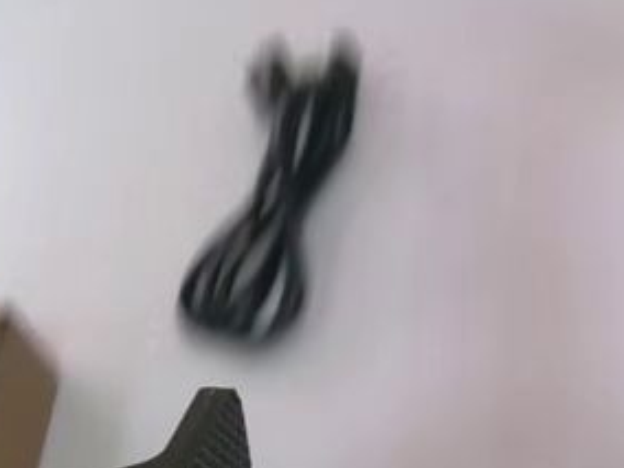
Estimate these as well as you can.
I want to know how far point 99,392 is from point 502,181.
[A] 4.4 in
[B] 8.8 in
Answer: B
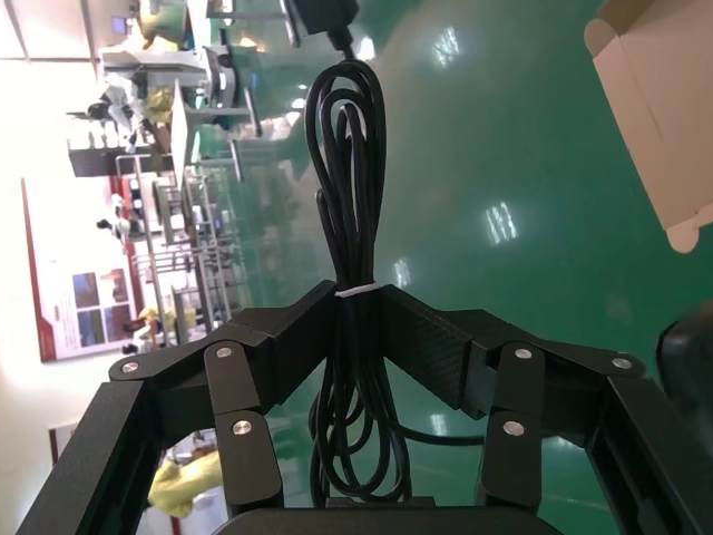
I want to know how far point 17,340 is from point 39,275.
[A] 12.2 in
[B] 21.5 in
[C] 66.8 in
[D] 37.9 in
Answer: D
